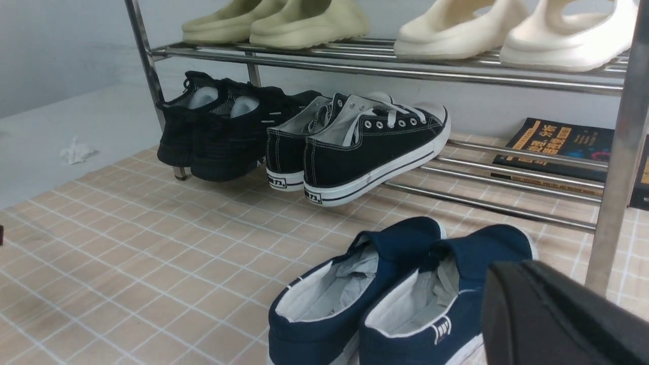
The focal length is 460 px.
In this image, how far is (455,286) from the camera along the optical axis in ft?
1.307

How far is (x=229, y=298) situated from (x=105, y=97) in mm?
1117

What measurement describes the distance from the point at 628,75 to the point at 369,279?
28.7 centimetres

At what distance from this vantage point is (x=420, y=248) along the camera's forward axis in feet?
1.507

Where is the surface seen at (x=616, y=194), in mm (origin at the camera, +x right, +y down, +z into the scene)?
(271, 8, 427)

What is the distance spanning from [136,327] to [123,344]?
0.95 inches

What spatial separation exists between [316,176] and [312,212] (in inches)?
4.14

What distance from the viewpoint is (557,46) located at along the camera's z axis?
17.52 inches

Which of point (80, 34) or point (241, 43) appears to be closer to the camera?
point (241, 43)

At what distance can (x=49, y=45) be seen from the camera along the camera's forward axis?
67.48 inches

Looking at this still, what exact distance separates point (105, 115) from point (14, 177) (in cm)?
36.2

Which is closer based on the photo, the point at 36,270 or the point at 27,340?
the point at 27,340

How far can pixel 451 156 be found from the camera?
794 mm

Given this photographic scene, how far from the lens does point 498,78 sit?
1.572 feet

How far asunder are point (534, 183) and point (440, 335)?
0.411 meters

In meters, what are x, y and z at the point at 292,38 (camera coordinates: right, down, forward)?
(-0.045, -0.210, 0.655)

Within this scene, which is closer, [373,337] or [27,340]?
[373,337]

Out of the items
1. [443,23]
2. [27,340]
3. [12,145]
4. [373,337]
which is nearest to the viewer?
[373,337]

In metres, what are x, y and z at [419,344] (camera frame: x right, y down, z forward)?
(0.071, 0.119, 0.345)

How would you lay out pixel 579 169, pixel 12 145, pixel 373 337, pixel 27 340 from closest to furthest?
1. pixel 373 337
2. pixel 27 340
3. pixel 579 169
4. pixel 12 145

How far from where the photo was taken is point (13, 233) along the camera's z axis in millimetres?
698

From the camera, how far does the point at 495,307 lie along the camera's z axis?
10.3cm

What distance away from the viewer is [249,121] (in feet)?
2.204
